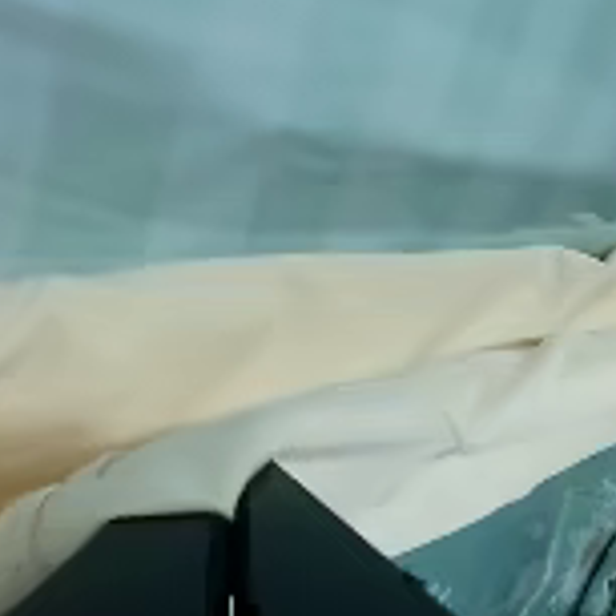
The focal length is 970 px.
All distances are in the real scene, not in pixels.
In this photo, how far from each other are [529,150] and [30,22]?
0.247 m

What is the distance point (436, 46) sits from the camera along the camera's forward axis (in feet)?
1.041

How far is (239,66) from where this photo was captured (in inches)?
10.05

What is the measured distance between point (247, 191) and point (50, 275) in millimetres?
68

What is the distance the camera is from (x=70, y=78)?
21.6 centimetres

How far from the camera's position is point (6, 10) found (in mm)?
195

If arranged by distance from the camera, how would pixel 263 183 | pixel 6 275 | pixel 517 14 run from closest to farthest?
pixel 6 275 → pixel 263 183 → pixel 517 14

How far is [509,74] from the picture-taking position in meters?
0.358

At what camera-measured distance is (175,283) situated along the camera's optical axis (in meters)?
0.272

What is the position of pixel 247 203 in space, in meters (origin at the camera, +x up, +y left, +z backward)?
(0.030, 0.018, -0.281)

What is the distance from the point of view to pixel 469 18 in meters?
0.323

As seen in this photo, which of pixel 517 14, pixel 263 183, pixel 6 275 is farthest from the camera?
pixel 517 14

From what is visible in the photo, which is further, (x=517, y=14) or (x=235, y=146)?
(x=517, y=14)

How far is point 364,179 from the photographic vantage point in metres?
0.321

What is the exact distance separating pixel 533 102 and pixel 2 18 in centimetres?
24.0

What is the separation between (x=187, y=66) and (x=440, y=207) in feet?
0.489

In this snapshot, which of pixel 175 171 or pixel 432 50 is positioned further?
pixel 432 50

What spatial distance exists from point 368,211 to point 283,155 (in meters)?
0.055

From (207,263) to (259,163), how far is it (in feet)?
0.106

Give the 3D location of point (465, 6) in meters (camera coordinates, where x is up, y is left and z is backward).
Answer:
(0.097, -0.050, -0.318)

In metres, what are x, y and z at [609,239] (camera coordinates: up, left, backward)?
(0.035, -0.155, -0.509)

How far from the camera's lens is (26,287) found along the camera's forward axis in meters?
0.231

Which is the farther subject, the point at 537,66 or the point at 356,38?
the point at 537,66
